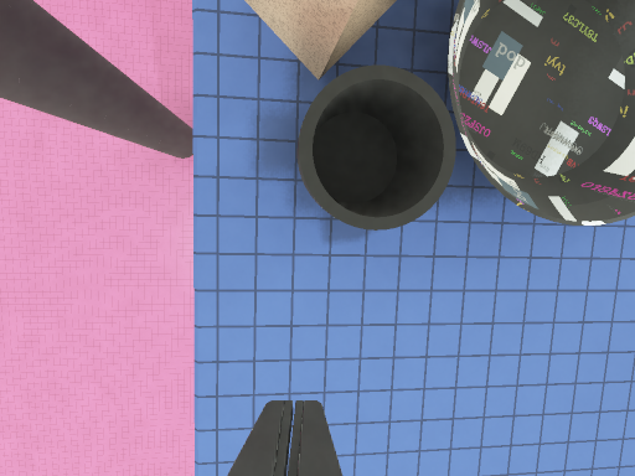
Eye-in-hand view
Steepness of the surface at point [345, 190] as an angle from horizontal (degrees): 0°
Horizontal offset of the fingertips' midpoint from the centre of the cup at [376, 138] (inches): 3 inches
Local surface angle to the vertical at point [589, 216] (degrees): 31°
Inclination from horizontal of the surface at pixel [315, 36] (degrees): 90°
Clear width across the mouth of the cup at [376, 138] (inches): 2 inches
